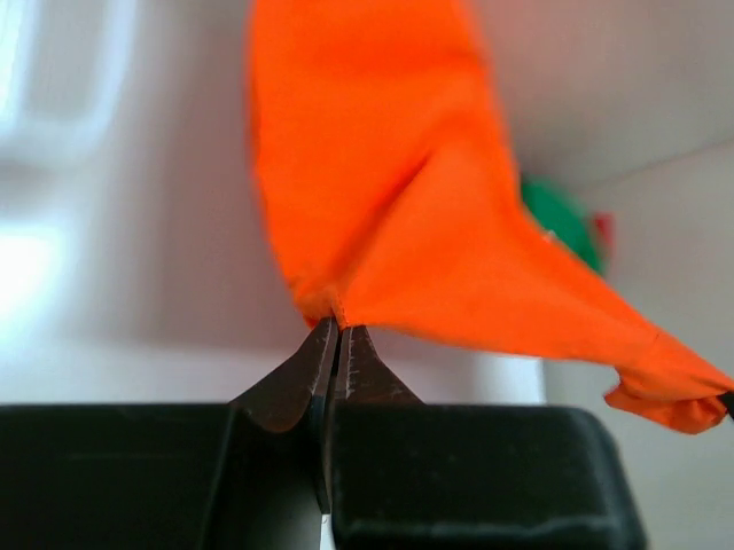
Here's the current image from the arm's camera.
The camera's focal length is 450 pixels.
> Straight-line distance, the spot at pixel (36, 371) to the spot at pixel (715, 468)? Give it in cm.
roughly 87.5 centimeters
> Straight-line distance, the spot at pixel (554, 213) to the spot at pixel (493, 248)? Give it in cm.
roughly 51.0 centimeters
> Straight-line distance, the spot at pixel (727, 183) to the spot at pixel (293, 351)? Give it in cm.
roughly 76.0 centimeters
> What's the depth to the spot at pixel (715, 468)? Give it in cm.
roughly 67.6 centimeters
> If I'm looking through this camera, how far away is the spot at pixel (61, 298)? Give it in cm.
roughly 31.2 centimeters
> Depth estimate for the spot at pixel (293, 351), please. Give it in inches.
roughly 17.4 inches
